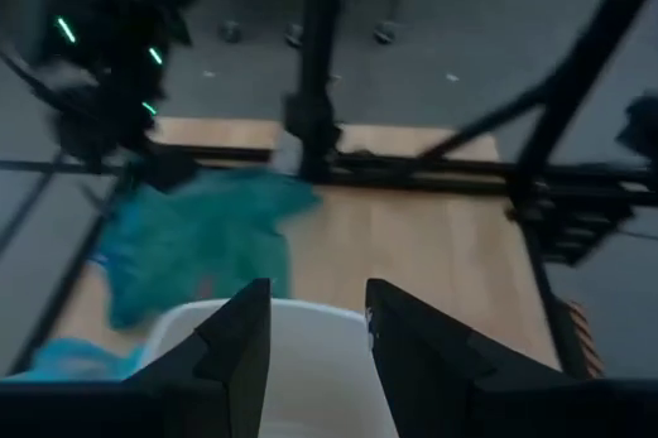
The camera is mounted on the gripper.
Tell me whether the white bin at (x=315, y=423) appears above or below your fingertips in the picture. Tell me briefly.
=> In the picture, the white bin at (x=315, y=423) is below the fingertips.
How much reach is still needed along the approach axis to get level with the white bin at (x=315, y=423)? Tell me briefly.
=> About 10.3 in, forward only.
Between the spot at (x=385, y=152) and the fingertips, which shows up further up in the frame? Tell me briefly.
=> In the frame, the spot at (x=385, y=152) appears further up.
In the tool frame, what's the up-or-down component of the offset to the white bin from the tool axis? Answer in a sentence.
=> The white bin is 12.3 in down.
